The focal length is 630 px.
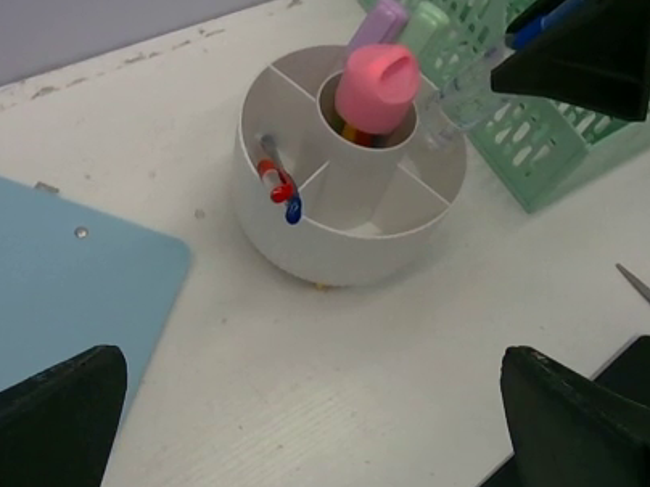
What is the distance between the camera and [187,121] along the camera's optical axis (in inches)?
19.29

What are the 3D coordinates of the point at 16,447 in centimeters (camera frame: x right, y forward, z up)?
(-5.0, 10.0, -3.3)

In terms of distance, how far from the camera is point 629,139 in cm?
49.6

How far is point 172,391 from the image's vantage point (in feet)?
1.28

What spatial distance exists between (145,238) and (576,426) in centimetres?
36.5

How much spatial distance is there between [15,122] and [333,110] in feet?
0.79

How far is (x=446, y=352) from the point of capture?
1.450 feet

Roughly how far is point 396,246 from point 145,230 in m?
0.17

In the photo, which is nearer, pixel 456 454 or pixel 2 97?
pixel 456 454

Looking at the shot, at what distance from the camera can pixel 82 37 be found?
480mm

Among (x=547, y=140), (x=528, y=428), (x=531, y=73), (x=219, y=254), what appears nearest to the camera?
(x=528, y=428)

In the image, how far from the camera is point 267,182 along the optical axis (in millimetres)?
346

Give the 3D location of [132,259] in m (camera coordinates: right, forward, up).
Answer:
(-0.127, 0.418, -0.011)

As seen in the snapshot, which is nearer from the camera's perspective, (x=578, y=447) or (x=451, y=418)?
(x=578, y=447)

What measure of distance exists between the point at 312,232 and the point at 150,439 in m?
0.16

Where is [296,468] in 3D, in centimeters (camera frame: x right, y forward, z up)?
(-1.7, 38.3, -14.0)

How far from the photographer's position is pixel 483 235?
1.637ft

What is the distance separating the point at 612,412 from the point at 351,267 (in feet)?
0.99

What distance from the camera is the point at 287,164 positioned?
1.339 ft

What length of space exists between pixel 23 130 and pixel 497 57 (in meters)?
0.33

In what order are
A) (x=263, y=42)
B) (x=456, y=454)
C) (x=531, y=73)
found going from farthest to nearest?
(x=263, y=42) > (x=456, y=454) > (x=531, y=73)

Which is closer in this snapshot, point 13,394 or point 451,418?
point 13,394

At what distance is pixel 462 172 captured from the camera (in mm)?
403
